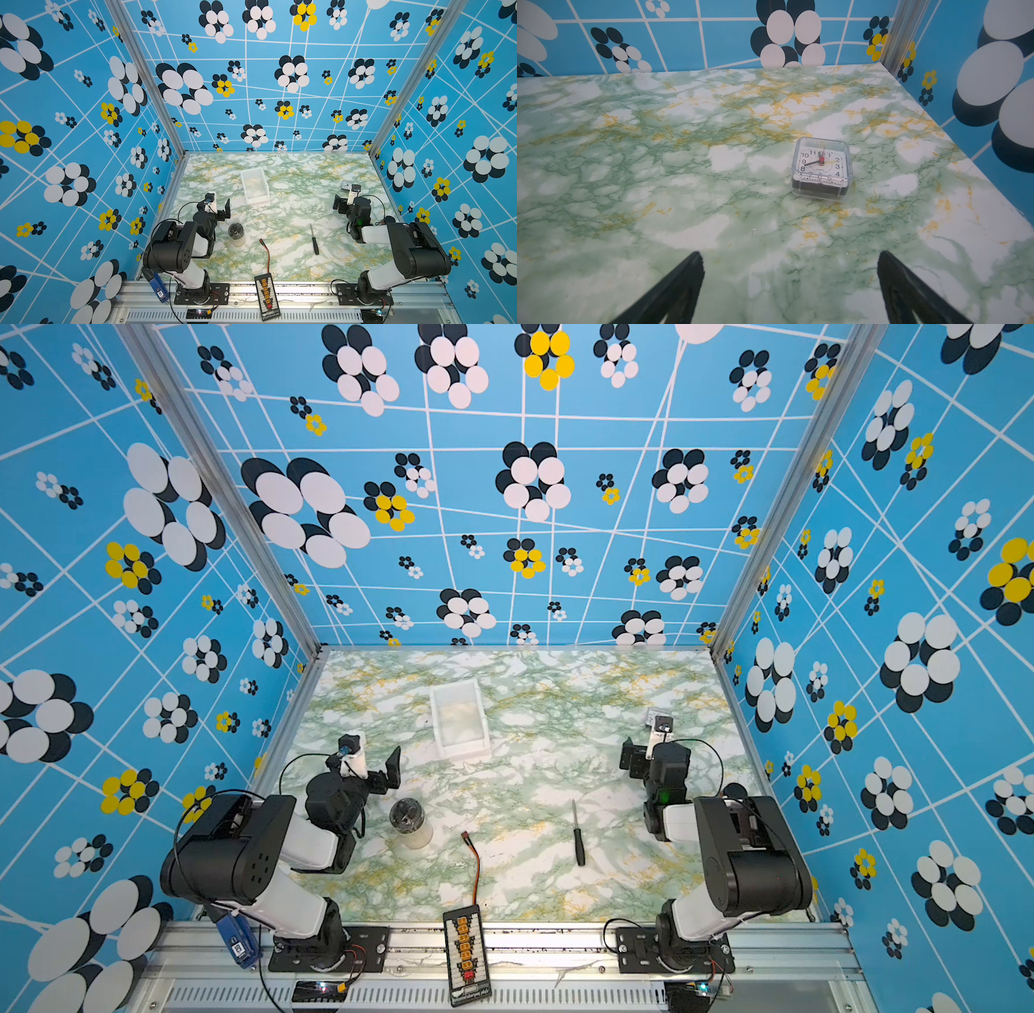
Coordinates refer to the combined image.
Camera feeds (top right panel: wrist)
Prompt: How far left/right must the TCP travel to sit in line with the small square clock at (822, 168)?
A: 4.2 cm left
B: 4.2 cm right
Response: B

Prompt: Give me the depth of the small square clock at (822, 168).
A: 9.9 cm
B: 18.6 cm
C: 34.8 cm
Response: B

